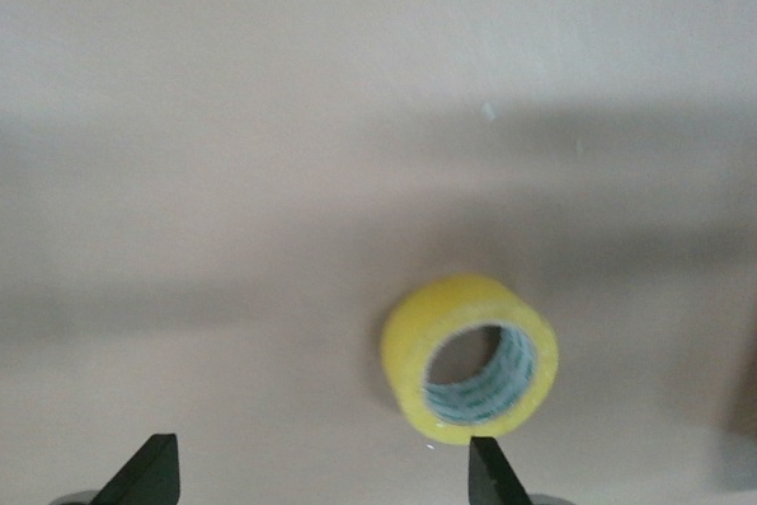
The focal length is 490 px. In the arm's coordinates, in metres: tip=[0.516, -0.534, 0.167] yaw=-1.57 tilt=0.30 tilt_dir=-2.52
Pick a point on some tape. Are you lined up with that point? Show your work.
Tape: pixel (493, 401)
Spot straight below the gripper: (291, 288)
Gap right in the image ≈ 0.136 m
Gap up in the image ≈ -0.085 m
Image right, in the arm's axes = (cos(yaw), sin(yaw)) = (cos(-1.57), sin(-1.57)) = (0.001, -1.000)
Image up, in the arm's axes = (-sin(yaw), cos(yaw)) = (1.000, 0.001)
Move = gap right × image right + gap up × image up = 0.136 × (0.001, -1.000) + (-0.085) × (1.000, 0.001) = (-0.085, -0.136) m
New position = tip + move = (0.516, -0.534) + (-0.085, -0.136) = (0.431, -0.670) m
Length of the move = √((-0.085)² + (-0.136)²) = 0.160 m
Lined up (within 0.02 m)? 0.160 ≥ 0.02, so no
